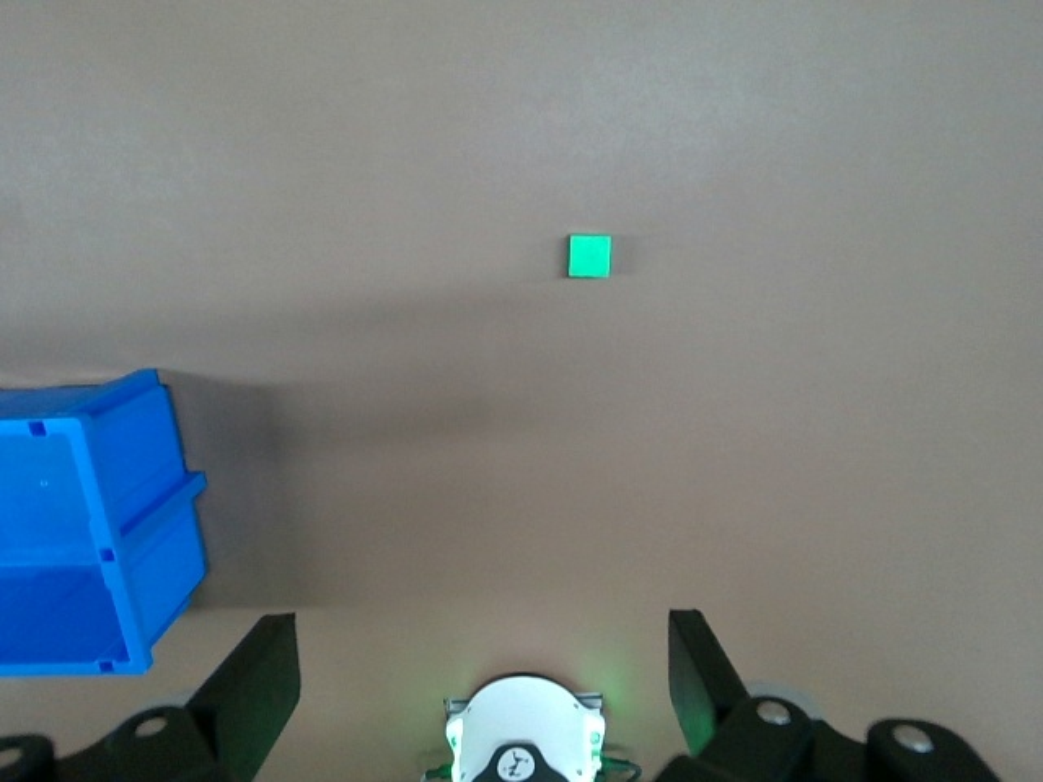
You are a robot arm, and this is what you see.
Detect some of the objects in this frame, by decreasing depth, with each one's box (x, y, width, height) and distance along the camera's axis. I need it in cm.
1. green cube: [569, 235, 42, 44], 55.5 cm
2. blue plastic bin: [0, 370, 205, 306], 53.0 cm

